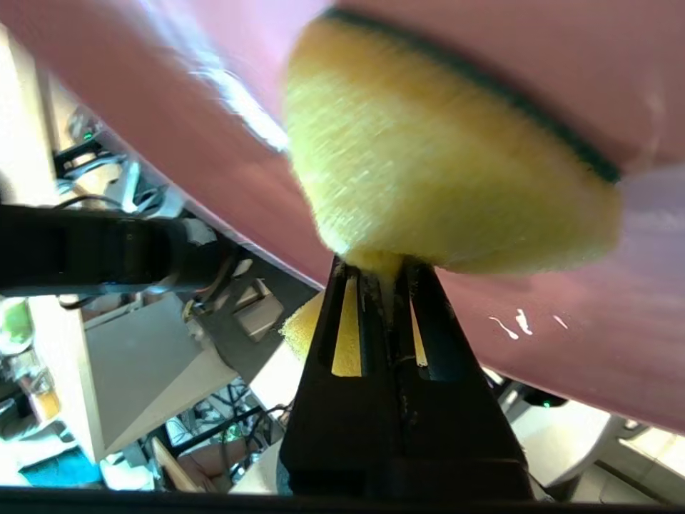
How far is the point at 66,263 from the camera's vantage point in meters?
0.401

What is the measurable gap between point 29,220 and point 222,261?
0.233 meters

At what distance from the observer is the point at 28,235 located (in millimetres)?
368

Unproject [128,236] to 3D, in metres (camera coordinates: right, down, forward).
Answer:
(-0.212, -0.021, 0.447)

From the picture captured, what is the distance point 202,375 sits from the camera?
6.134 feet

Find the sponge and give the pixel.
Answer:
(440, 171)

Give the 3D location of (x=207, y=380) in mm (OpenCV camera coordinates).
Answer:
(-559, 503, 1874)

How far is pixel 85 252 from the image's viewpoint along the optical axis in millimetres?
414

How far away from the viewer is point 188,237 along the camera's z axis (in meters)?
0.529

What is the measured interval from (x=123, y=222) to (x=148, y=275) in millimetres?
65

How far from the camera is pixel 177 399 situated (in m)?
1.772

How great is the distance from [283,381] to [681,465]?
1.183 m

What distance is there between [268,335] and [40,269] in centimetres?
25.1

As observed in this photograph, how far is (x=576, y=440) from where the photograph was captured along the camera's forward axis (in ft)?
3.649

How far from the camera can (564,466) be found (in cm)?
115.6
